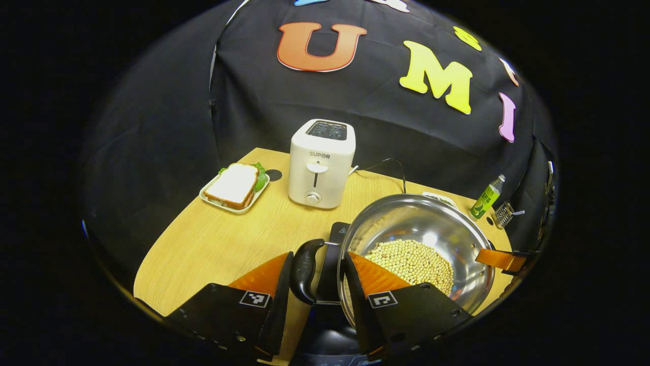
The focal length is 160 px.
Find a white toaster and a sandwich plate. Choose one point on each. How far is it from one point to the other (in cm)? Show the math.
White toaster: at (323, 143), depth ≈ 28.2 cm
Sandwich plate: at (213, 202), depth ≈ 29.2 cm
Offset across the image ≈ 27.1 cm
Depth offset = 29.2 - 28.2 = 1.0 cm
Distance = √(offset across the image² + depth offset²) = √(27.1² + 1.0²) = 27.1 cm
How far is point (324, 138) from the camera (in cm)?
29.8
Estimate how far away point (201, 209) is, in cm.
28.1
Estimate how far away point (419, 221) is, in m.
0.216
